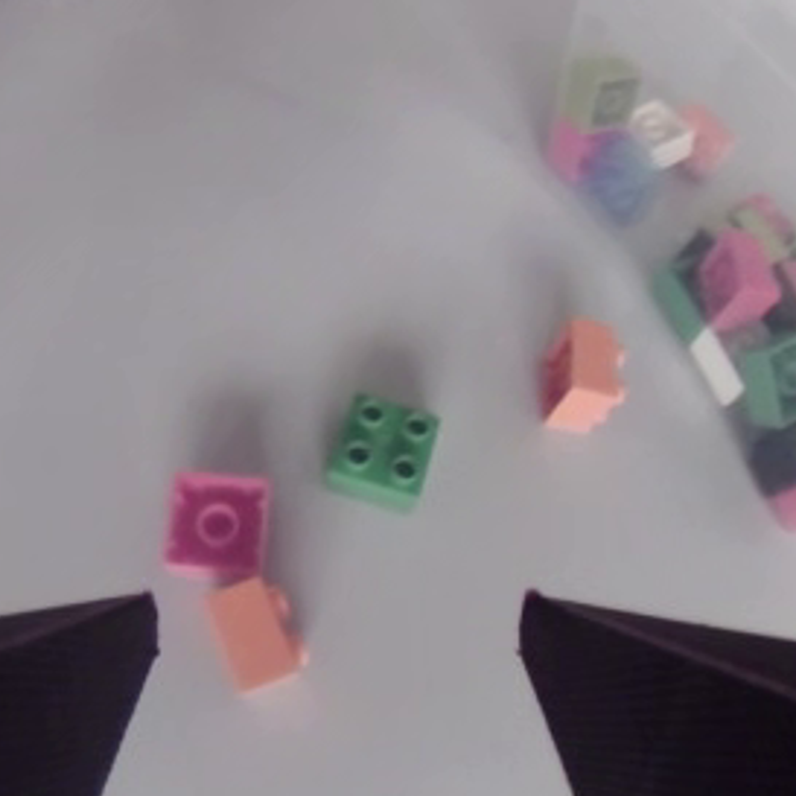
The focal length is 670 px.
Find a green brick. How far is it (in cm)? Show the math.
Position in the image: (383, 450)
Endpoints: (366, 501), (398, 404)
Apparent size = √((398 − 366)² + (501 − 404)²) = 102 px
Real size ≈ 3.5 cm
Depth = focal length × real size / apparent size = 670 × 3.5 / 102 = 23.0 cm
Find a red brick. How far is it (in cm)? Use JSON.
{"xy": [223, 523], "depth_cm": 21.3}
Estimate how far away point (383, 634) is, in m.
0.219
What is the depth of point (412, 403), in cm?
25.4
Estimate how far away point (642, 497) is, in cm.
24.5
